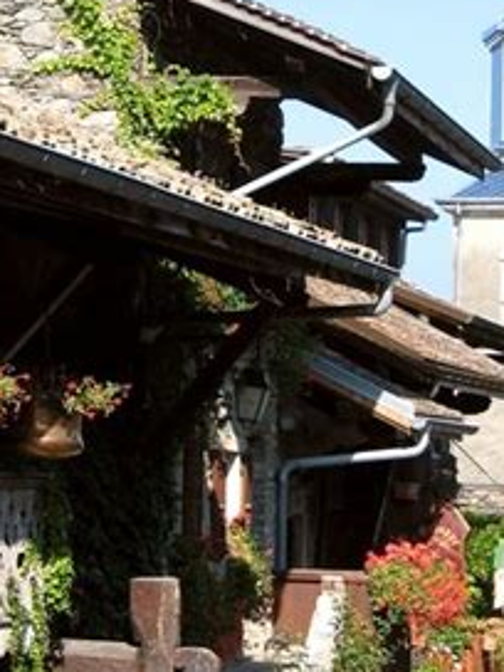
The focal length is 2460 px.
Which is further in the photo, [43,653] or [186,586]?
[186,586]

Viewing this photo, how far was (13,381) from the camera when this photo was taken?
1093 cm

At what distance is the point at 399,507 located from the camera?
22.8 metres

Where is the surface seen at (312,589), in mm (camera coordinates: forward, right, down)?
(18283, 449, 1881)

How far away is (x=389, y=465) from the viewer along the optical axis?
72.5 ft

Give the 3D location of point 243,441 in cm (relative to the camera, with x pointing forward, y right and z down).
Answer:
(1786, -6, 76)

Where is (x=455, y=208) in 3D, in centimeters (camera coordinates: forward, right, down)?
(5247, 435, -272)

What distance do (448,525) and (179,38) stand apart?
8.69 m

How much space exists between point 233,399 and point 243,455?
641 millimetres

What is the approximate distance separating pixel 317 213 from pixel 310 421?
18.2 ft

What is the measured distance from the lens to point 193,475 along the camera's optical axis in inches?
649

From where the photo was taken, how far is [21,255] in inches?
490

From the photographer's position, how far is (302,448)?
20179mm

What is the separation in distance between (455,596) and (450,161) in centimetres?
347

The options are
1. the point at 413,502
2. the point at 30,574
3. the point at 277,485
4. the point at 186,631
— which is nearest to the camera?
the point at 30,574

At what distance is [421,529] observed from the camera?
2334cm

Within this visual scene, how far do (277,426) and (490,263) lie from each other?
3300 cm

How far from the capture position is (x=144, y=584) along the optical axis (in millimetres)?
12319

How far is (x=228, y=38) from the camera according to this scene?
17056mm

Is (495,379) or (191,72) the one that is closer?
(191,72)

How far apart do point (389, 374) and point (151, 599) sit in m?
9.77

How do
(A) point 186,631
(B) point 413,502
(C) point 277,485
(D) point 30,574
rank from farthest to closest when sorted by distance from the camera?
(B) point 413,502
(C) point 277,485
(A) point 186,631
(D) point 30,574
